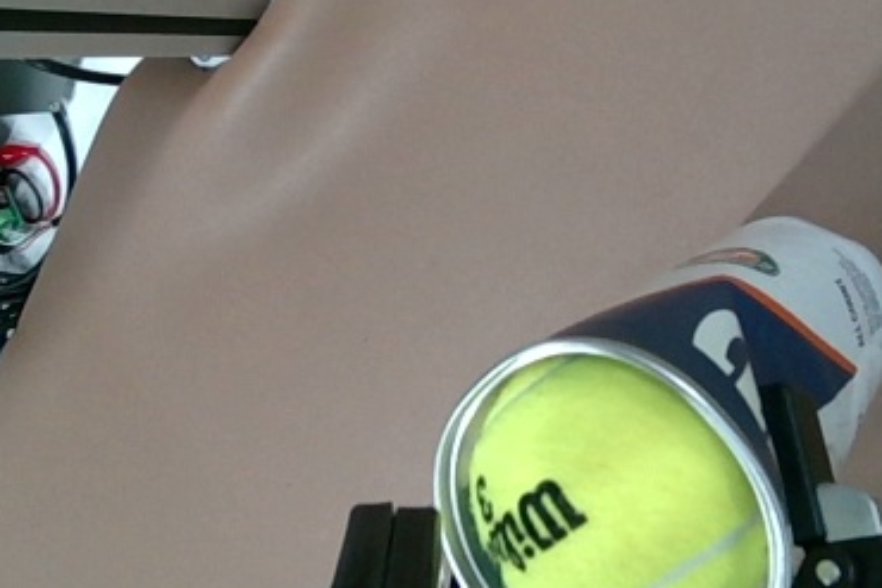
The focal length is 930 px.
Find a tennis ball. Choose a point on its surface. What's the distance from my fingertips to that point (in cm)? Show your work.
Where the fingertips would meet: at (395, 555), depth ≈ 16.4 cm
Tennis ball: at (618, 513), depth ≈ 17.5 cm
Ahead = object depth − fingertip depth = 17.5 − 16.4 = 1.1 cm
Right of the fingertips ≈ 4.2 cm
Down from the fingertips ≈ -0.4 cm
Straight-line distance = √(ahead² + right² + down²) = √(1.1² + 4.2² + (-0.4)²) = 4.4 cm
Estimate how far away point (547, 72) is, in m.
0.39
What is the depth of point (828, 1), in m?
0.34
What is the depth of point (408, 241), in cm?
43.4
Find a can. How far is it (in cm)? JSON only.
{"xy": [780, 301], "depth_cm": 23.3}
